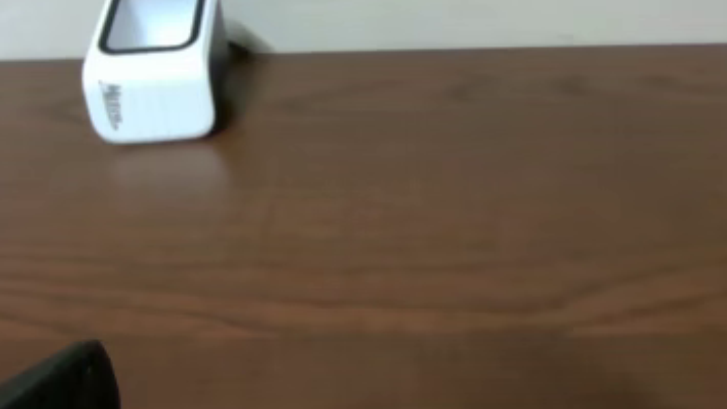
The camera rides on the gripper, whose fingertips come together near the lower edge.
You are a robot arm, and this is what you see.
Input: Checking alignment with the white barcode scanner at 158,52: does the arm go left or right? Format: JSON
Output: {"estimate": "left"}
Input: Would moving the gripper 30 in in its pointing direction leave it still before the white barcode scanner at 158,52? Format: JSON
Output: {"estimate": false}
